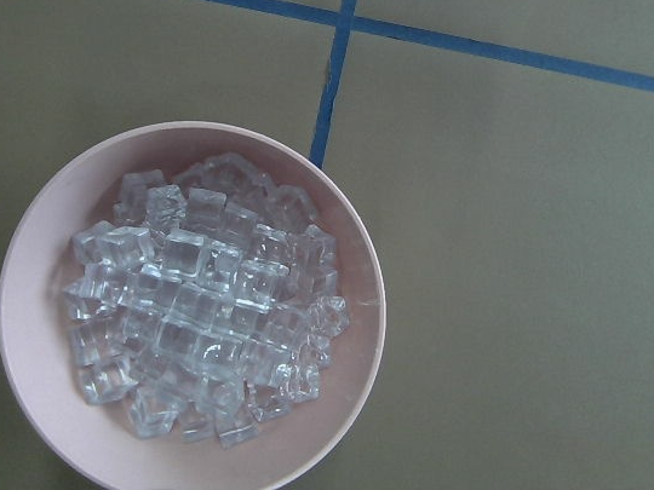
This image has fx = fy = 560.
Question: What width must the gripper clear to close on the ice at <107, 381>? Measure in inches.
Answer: Approximately 1.1in.

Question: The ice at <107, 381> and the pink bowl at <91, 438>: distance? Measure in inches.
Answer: Straight line: 1.3in.

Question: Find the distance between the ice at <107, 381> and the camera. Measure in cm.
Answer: The depth is 33.7cm.

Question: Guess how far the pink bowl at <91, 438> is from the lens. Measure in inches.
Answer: It's 12.4in away.

